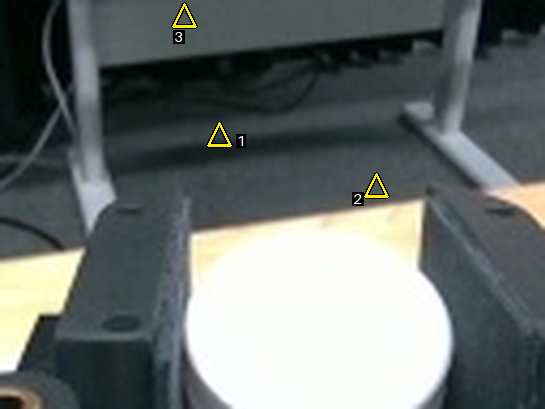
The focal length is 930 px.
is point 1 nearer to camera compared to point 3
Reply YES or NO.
NO.
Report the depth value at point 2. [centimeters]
184 centimeters.
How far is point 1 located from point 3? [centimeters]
35 centimeters.
